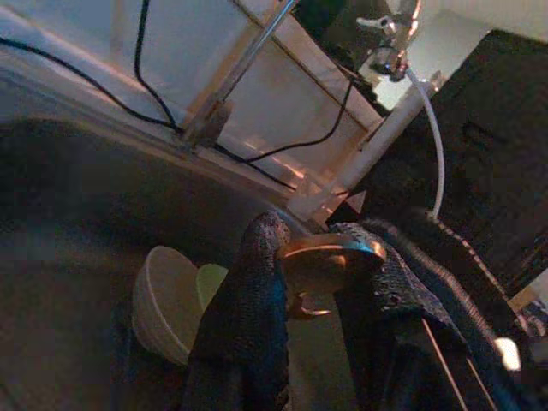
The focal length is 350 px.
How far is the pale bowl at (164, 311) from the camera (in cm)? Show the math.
Physical size ~ 12.5 cm
Edge pixels: (153, 351), (181, 254)
Size in the image = sqrt((181 - 153)**2 + (351 - 254)**2) = 101 px
Depth = focal length * physical size / size in the image = 350 * 12.5 / 101 = 43.3 cm
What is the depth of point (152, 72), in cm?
46.8
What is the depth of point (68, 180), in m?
0.385
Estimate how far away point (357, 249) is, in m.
0.073
